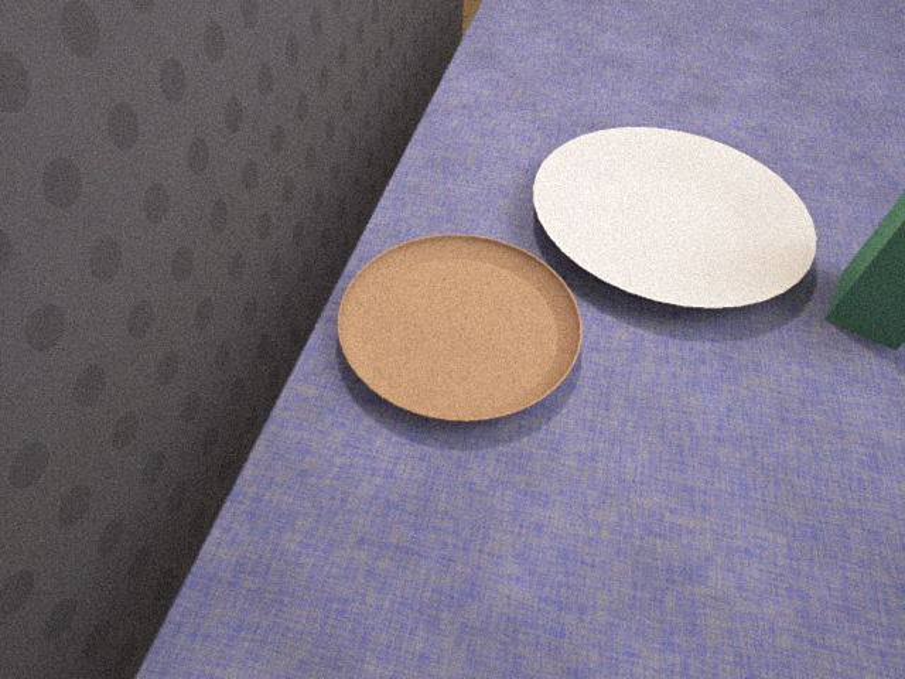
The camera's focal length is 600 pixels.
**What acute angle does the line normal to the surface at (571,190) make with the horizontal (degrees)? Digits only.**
68

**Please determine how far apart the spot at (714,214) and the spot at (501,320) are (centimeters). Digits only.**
23.3

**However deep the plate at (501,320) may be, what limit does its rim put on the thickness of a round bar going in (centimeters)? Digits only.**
16.8

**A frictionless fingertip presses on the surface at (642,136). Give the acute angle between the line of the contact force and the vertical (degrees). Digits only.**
24

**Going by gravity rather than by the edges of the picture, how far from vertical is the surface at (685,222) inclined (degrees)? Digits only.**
90

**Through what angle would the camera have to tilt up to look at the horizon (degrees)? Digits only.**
51

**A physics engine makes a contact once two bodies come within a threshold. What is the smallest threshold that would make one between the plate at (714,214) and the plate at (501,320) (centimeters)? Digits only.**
1.6

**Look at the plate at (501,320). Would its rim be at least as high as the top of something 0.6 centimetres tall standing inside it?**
yes

